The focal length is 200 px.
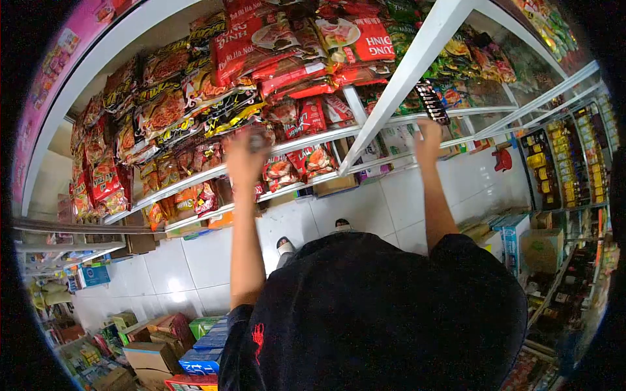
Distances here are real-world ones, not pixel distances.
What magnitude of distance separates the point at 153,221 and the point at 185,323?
85.3 cm

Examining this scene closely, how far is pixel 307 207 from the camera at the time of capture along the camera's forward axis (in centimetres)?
122.6

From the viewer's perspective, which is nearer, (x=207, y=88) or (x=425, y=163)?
(x=207, y=88)

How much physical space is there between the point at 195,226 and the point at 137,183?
1.269 ft

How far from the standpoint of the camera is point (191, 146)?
2.117 ft

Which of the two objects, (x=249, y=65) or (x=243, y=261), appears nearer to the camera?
(x=249, y=65)

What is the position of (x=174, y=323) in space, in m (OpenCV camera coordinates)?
(-0.942, 0.822, 0.857)

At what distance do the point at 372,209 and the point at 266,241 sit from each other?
2.385ft

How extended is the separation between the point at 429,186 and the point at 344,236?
0.698 ft

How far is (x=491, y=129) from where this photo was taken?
0.731 meters

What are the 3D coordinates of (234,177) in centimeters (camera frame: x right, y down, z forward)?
(-16.0, -3.8, 35.6)

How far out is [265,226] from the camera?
3.943 feet

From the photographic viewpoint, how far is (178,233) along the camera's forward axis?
799 mm

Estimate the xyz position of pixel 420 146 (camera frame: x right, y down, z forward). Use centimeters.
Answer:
(21.9, -11.0, 38.4)

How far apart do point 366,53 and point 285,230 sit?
1076mm

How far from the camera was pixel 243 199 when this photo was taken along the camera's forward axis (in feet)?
1.153

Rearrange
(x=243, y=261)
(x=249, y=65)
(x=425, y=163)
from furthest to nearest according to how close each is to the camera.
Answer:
(x=425, y=163) → (x=243, y=261) → (x=249, y=65)

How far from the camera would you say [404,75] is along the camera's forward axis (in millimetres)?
219

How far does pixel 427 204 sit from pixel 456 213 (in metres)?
1.120

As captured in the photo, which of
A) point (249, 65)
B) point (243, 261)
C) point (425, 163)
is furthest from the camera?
point (425, 163)

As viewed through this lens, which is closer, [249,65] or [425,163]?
[249,65]

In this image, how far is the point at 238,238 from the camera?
0.341m

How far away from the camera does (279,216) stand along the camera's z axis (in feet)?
4.023
